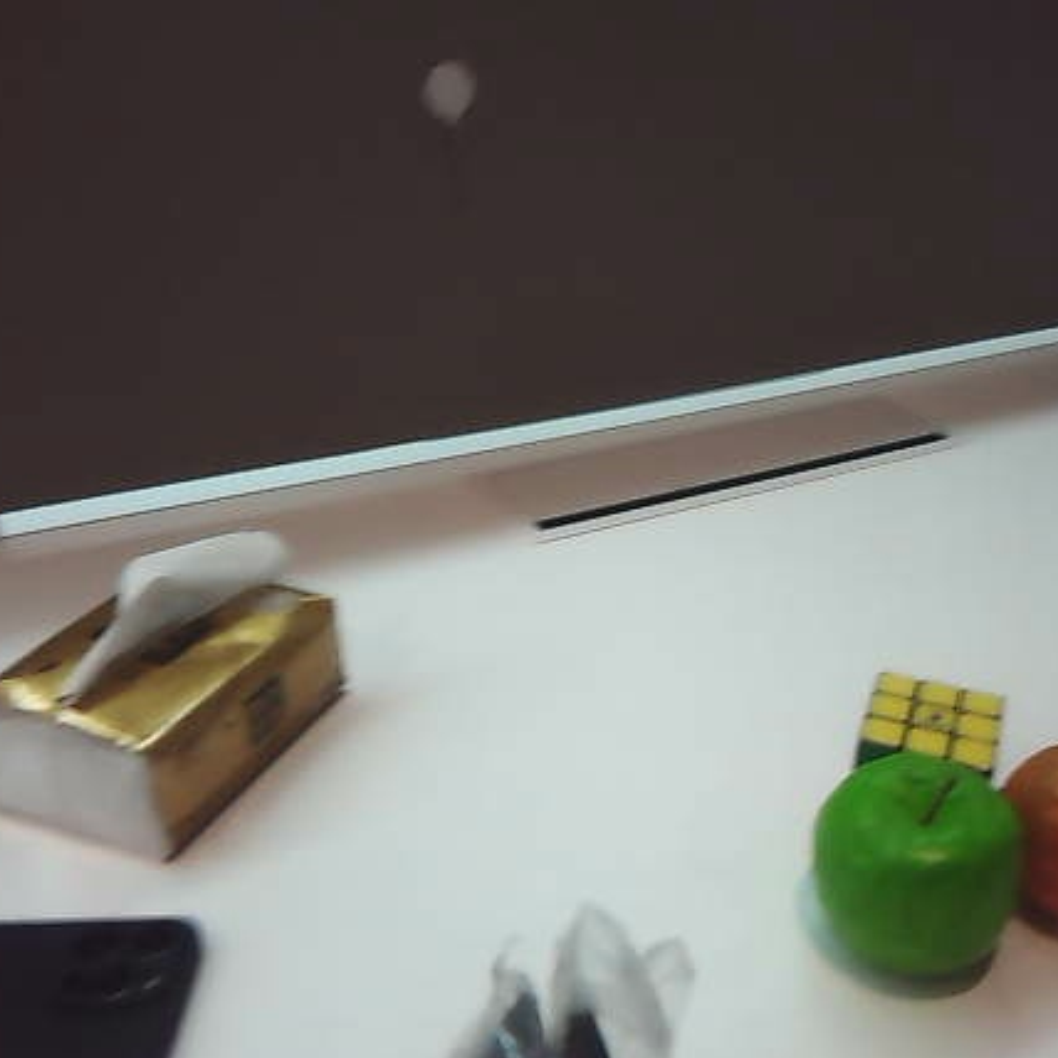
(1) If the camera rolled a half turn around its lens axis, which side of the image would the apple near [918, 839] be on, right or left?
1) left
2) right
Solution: 1
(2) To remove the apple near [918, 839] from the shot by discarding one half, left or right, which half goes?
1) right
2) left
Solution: 1
